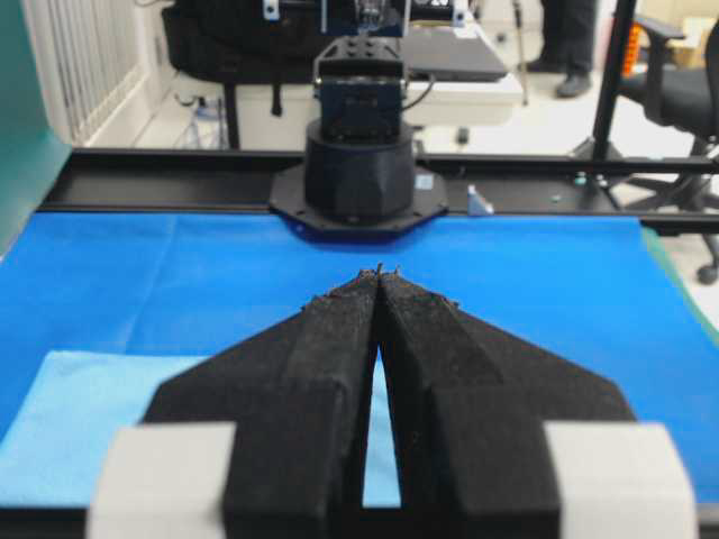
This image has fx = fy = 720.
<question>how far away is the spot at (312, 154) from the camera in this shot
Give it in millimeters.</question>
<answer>It's 765 millimeters away.</answer>
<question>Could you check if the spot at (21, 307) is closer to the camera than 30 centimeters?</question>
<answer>Nope</answer>
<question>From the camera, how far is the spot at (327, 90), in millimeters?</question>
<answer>Looks like 708 millimeters.</answer>
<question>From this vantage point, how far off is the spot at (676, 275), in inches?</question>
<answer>Maybe 28.7 inches.</answer>
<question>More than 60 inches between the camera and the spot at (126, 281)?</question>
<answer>Nope</answer>
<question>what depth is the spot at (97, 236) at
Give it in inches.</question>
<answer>Estimated at 30.7 inches.</answer>
